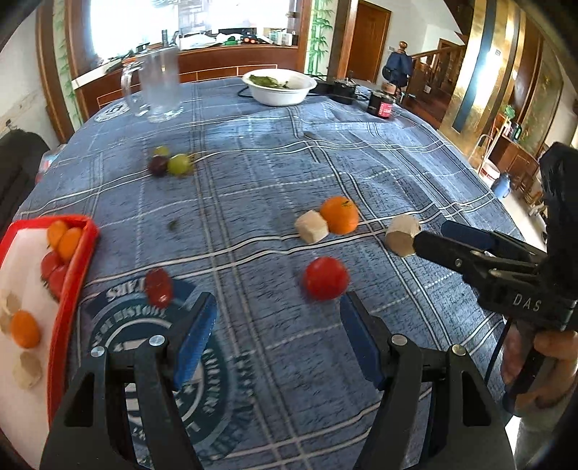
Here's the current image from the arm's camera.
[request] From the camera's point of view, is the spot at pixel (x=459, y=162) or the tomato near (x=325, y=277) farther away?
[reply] The spot at pixel (x=459, y=162).
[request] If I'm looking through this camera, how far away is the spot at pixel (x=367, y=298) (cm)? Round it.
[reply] Approx. 17 cm.
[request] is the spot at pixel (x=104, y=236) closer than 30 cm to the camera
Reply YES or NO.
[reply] YES.
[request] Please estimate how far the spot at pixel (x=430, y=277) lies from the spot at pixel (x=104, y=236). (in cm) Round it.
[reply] Approx. 34 cm.
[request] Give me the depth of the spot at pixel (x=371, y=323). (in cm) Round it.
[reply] Approx. 8 cm.
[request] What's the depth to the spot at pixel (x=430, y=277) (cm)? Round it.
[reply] Approx. 18 cm.
